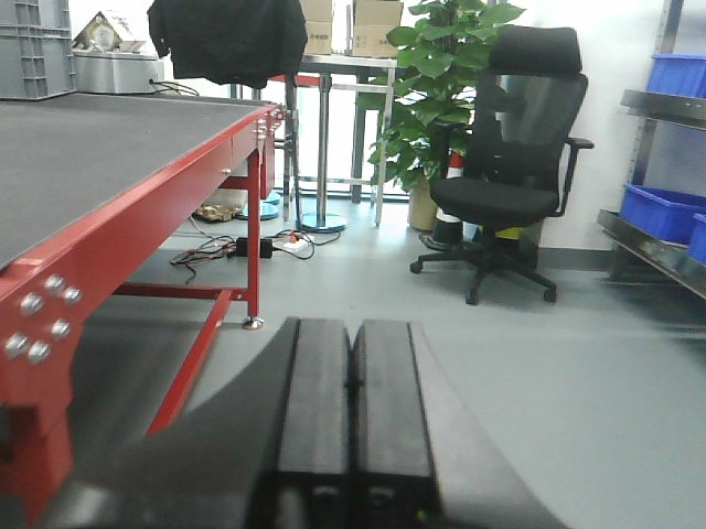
Q1. Find the distance between the spot at pixel (445,60) and the camera.
A1. ~8.9ft

Q2. Find the distance between the spot at pixel (620,412) and the camera.
A2. ~5.3ft

Q3. Find the distance between the spot at pixel (498,206) and the camera.
A3. ~7.1ft

Q4. Find the distance between the spot at pixel (650,157) and the camera.
A4. ~8.4ft

Q5. Find the distance between the spot at pixel (122,171) and the camera.
A5. ~2.9ft

Q6. Find the distance between the spot at pixel (437,81) and the camera.
A6. ~9.1ft

Q7. Judging from the image, how far is the spot at pixel (620,412) from the spot at pixel (122,171)?
A7. ~5.0ft

Q8. distance camera the spot at pixel (678,30)
A8. ~7.7ft

